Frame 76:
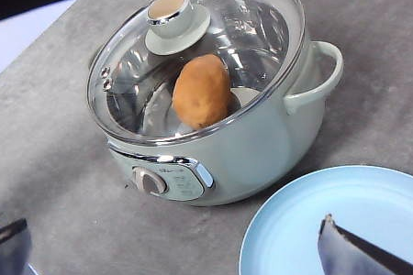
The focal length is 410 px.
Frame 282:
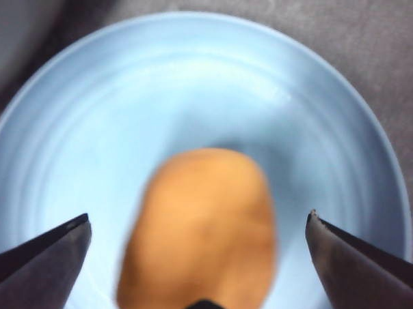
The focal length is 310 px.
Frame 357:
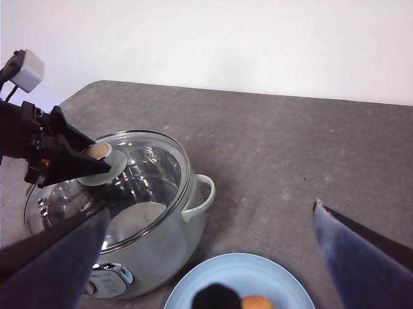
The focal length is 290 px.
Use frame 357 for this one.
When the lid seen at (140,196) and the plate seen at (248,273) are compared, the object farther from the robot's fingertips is the lid.
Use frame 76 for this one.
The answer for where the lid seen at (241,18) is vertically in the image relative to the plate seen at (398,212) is up.
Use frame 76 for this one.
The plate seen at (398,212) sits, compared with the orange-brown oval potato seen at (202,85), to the right in the photo.
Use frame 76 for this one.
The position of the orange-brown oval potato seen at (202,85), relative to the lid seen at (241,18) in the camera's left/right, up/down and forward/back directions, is 46 mm left, 82 mm down and 34 mm back.
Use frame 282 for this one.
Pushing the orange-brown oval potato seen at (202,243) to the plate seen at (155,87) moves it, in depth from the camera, farther
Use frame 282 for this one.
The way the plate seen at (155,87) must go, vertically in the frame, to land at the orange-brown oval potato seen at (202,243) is down.
